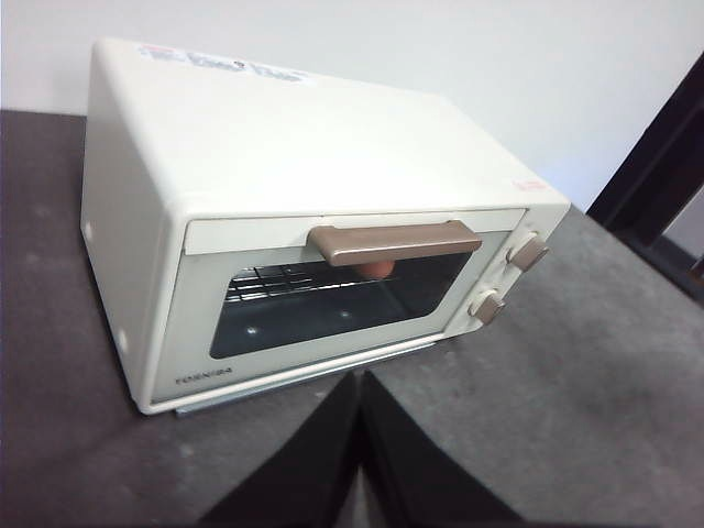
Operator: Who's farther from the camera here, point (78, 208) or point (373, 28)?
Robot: point (373, 28)
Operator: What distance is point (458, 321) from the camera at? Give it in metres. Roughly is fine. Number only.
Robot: 0.52
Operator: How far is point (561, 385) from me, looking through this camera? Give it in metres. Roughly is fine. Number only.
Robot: 0.59
